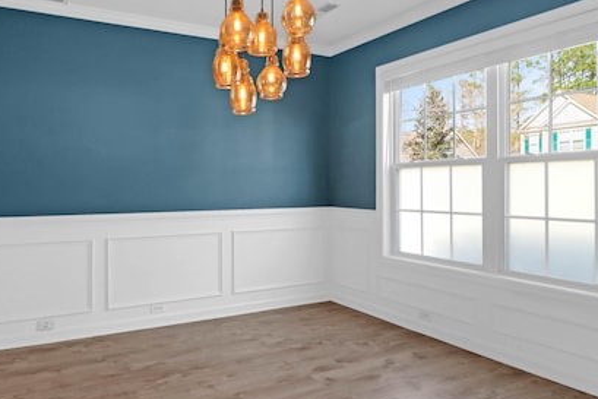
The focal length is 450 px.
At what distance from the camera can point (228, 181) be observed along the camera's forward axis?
15.1ft

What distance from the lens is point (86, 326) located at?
3.73 metres

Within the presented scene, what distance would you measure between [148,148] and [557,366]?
3.57 meters

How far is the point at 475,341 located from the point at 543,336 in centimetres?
52

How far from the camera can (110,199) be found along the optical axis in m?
3.89

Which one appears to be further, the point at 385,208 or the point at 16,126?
the point at 385,208

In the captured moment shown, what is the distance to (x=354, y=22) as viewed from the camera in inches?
175

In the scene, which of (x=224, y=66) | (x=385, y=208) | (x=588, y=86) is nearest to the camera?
(x=224, y=66)

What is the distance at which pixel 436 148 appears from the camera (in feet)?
14.0

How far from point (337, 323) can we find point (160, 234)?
1.86 metres

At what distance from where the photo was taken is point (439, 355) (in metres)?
3.66

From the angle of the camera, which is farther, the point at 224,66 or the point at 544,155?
the point at 544,155

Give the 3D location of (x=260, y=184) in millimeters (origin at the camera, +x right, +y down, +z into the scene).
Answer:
(-420, -158, 4820)

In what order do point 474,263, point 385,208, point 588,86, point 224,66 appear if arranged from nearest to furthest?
point 224,66, point 588,86, point 474,263, point 385,208

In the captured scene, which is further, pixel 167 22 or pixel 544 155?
pixel 167 22

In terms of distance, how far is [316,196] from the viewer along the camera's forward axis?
5.25 metres

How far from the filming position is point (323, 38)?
4903 mm

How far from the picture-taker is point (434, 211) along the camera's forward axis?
14.0 ft

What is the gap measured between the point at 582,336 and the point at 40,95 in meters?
4.34

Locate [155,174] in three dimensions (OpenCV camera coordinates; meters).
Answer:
(-1.36, -0.24, 4.13)

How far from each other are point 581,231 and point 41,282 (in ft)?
13.1

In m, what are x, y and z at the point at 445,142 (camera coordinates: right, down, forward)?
(1.26, -0.50, 4.19)

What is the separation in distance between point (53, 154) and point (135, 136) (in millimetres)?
731
